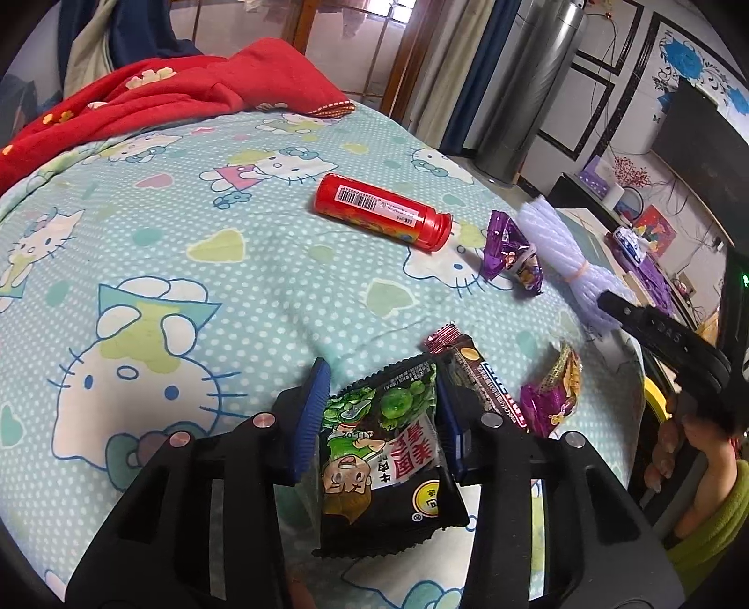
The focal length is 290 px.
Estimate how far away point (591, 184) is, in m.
1.574
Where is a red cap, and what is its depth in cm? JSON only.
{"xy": [438, 231], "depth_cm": 19.7}
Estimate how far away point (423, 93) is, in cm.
158.8
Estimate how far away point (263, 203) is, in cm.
19.1
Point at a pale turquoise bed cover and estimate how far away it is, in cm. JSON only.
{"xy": [154, 262], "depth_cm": 13.3}
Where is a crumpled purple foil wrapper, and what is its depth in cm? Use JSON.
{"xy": [513, 253], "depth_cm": 19.5}
